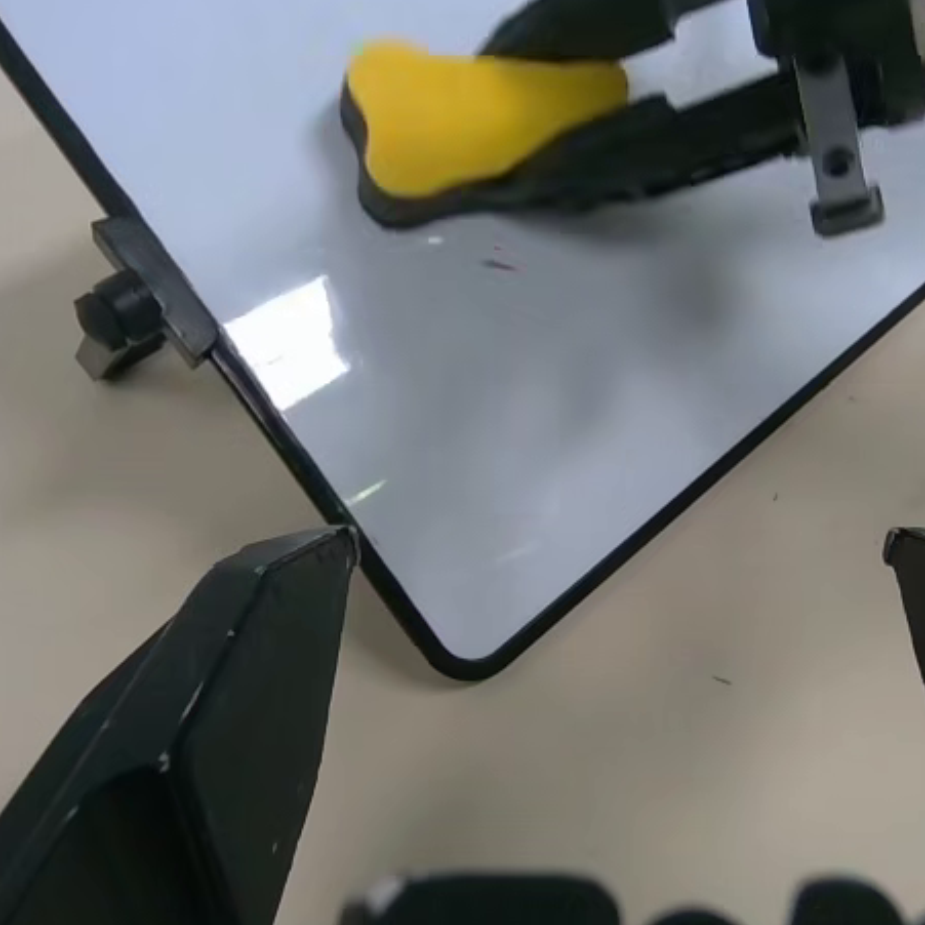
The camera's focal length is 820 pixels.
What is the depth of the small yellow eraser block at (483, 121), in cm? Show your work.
Actual span ≈ 2.9 cm
Edge pixels: (478, 182), (490, 57)
Span in pixels = √((490 - 478)² + (182 - 57)²) = 126 px
Depth = focal length · actual span / span in pixels = 820 · 2.9 / 126 = 18.9 cm
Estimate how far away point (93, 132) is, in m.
0.153
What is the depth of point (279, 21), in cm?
17.1
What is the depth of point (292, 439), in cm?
16.6
